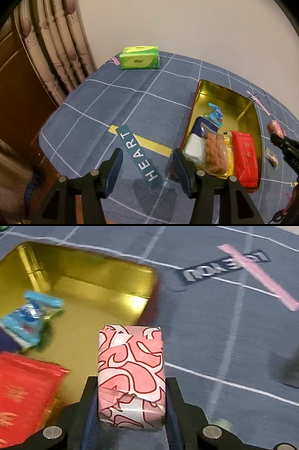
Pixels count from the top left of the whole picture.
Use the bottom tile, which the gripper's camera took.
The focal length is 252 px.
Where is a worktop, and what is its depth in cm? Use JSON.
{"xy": [275, 410], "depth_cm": 18.2}
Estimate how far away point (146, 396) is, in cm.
10.3
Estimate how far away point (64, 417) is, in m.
0.089
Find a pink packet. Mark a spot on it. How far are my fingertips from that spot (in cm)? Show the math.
Where the fingertips would meet: pixel (133, 390), depth ≈ 12.9 cm
Pink packet: pixel (131, 376), depth ≈ 10.8 cm
Forward = object depth − fingertip depth = 10.8 − 12.9 = -2.1 cm
Right of the fingertips ≈ -0.1 cm
Down from the fingertips ≈ -1.2 cm
Distance = √(forward² + right² + down²) = √((-2.1)² + (-0.1)² + (-1.2)²) = 2.4 cm
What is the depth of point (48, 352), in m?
0.232
